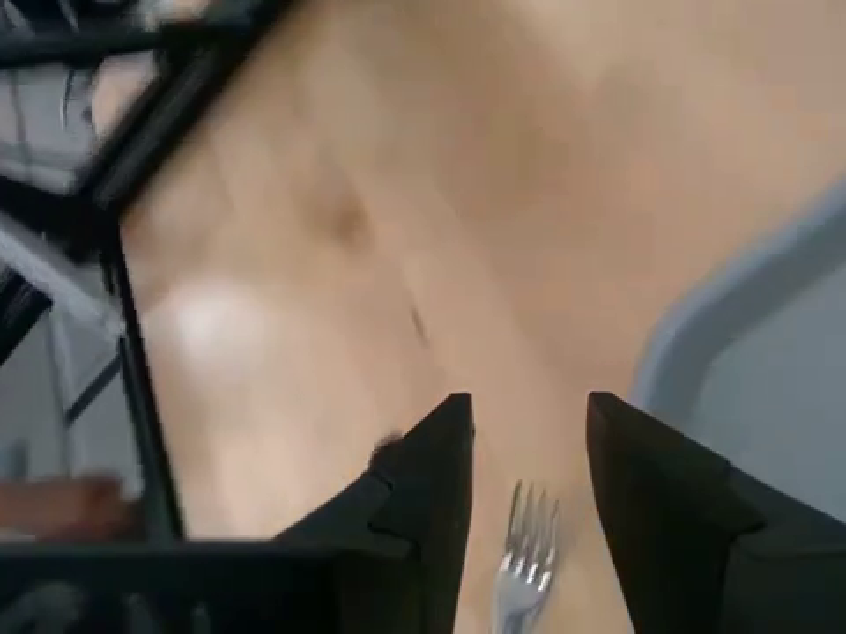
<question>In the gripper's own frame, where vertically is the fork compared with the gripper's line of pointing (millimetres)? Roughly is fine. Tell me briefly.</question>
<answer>That's 140 mm down, gripper frame.</answer>
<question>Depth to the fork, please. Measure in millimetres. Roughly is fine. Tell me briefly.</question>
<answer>About 245 mm from the camera.</answer>
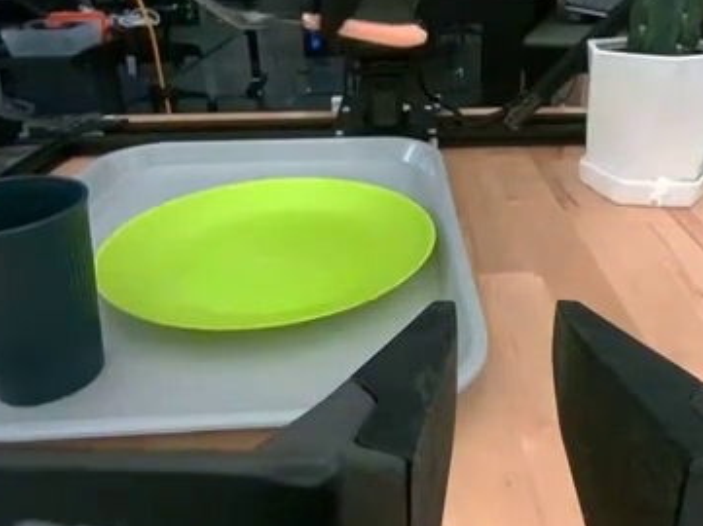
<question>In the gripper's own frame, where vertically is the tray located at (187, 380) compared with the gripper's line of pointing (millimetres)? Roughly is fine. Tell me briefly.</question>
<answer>That's 150 mm down, gripper frame.</answer>
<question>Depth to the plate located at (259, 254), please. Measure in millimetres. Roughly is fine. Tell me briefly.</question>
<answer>About 488 mm from the camera.</answer>
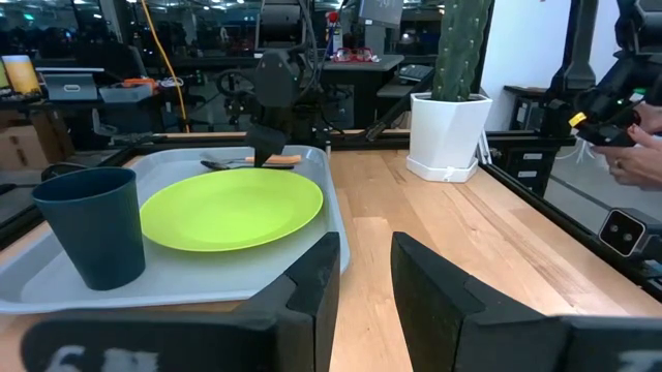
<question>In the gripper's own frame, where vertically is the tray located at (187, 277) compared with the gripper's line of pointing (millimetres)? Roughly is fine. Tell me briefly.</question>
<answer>That's 151 mm down, gripper frame.</answer>
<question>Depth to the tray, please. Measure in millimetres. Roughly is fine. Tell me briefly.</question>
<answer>About 350 mm from the camera.</answer>
